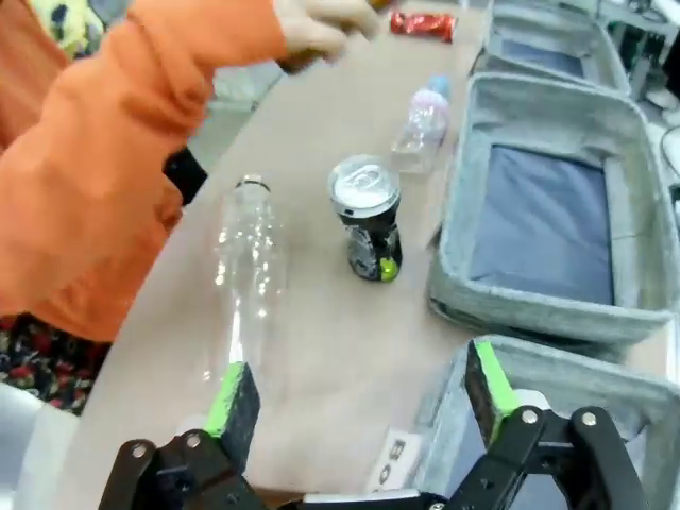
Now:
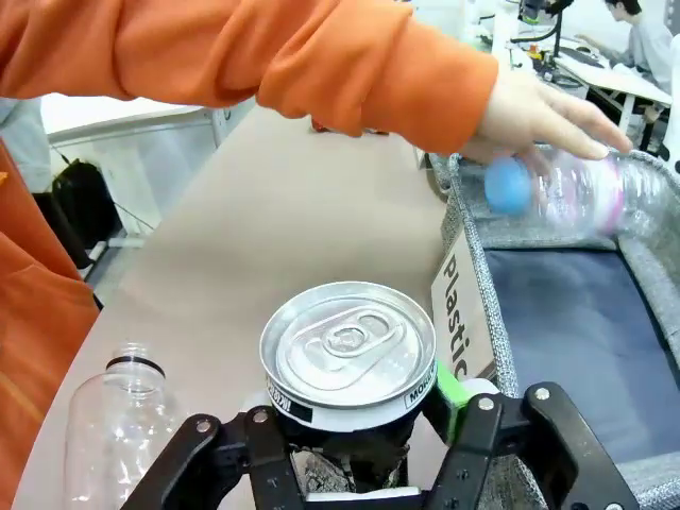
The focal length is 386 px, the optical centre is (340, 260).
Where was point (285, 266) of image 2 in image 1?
[354, 136]
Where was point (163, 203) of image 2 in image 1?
[256, 73]
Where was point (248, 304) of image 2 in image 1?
[326, 158]
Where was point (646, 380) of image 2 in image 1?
[583, 262]
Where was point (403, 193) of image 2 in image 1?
[449, 95]
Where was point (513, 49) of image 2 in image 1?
out of view
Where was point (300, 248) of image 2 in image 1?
[366, 125]
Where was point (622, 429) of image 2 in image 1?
[550, 284]
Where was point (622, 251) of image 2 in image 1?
[604, 170]
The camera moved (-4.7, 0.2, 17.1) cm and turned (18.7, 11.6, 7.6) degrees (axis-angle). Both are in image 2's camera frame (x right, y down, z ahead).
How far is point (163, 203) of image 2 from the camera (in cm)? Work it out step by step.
In image 1: (256, 73)
Lens distortion: too large to triangulate
Depth ≈ 176.4 cm
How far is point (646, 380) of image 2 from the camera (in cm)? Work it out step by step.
In image 1: (583, 262)
Lens distortion: too large to triangulate
Depth ≈ 22.5 cm
